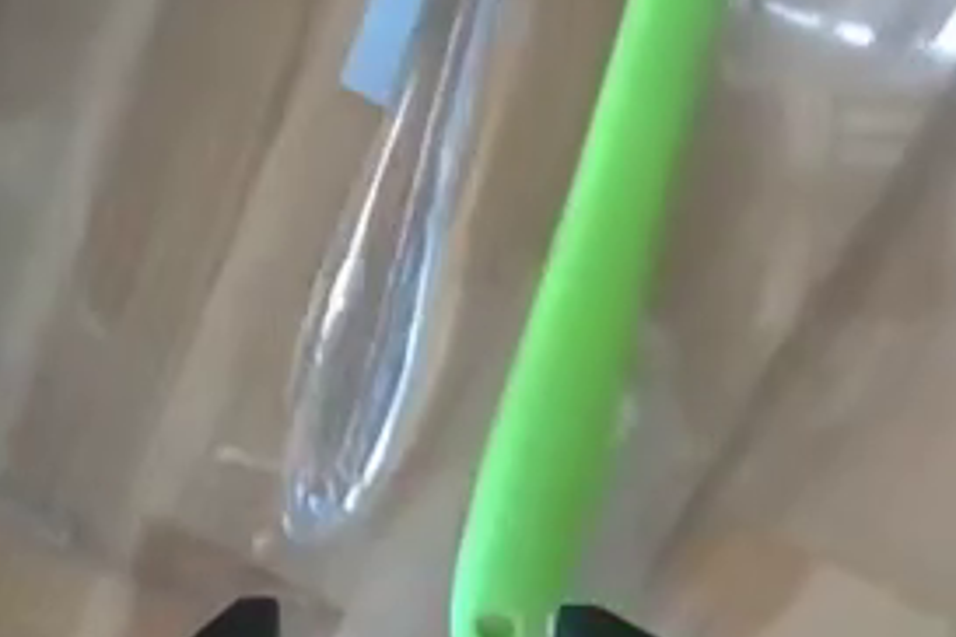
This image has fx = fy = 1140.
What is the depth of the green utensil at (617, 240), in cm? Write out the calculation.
True size ≈ 1.5 cm
Endpoints: (559, 226), (658, 251)
Apparent size = √((658 − 559)² + (251 − 226)²) = 102 px
Depth = focal length × true size ÷ apparent size = 1140 × 1.5 ÷ 102 = 16.8 cm
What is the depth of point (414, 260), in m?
0.181
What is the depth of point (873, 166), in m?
0.161
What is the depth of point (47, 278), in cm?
19.8
